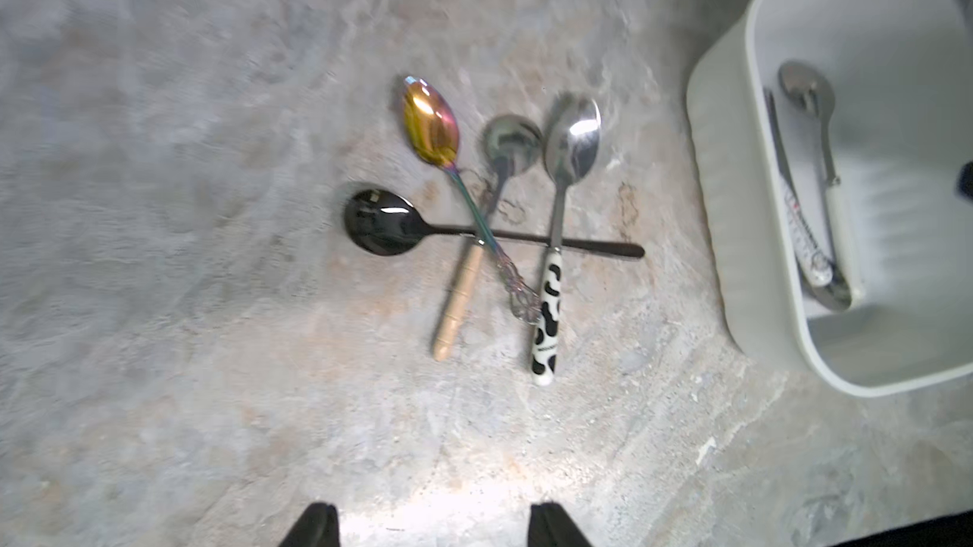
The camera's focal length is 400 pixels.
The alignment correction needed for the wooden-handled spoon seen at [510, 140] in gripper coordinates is 5.4 cm right and 5.2 cm up.
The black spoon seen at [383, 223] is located 19.2 cm from the end effector's fingertips.
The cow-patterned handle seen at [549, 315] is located 19.6 cm from the end effector's fingertips.
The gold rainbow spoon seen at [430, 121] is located 22.9 cm from the end effector's fingertips.
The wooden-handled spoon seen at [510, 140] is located 24.9 cm from the end effector's fingertips.
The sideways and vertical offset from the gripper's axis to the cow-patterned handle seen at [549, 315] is 7.8 cm right and 4.6 cm down.
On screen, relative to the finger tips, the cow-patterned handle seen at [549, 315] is higher.
